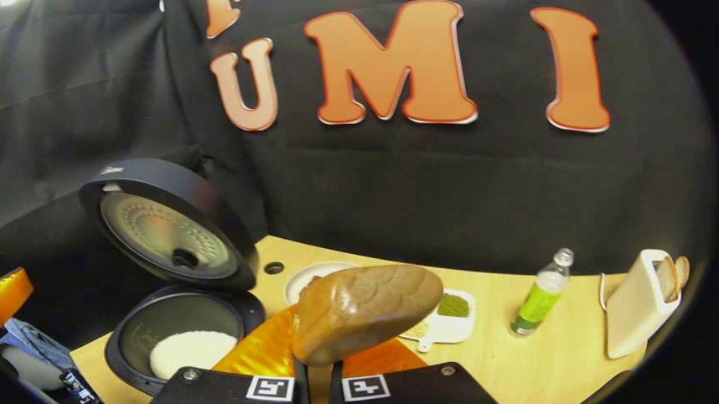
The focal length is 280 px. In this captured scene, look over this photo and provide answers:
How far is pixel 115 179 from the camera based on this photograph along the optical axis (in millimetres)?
166

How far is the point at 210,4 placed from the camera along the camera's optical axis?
21.39 inches

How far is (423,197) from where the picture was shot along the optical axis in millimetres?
612

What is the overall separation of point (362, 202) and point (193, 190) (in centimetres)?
50.5

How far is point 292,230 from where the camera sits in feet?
2.82

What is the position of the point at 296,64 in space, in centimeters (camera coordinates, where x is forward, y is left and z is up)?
(58.3, 14.8, 39.5)

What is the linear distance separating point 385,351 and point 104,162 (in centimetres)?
102.0

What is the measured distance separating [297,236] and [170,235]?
1.967 feet

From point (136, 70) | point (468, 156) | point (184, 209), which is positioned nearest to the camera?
point (184, 209)

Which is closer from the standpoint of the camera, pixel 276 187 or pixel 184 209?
pixel 184 209

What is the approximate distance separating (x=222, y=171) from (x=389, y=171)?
2.024 ft

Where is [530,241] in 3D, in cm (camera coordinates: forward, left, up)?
(53.2, -40.7, -11.1)

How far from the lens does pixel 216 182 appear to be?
91.2cm

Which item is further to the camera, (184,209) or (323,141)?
(323,141)

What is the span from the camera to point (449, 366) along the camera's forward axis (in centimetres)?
7.8

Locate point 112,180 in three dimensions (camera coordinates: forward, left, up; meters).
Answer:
(0.166, 0.220, 0.018)

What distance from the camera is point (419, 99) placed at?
0.51m

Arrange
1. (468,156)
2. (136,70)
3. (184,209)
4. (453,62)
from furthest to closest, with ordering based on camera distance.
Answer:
(136,70) > (468,156) > (453,62) > (184,209)

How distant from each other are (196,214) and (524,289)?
0.63 m

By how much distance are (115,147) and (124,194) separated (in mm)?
749

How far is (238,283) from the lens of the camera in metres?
0.31

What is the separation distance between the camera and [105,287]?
0.59m

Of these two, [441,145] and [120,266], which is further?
[120,266]
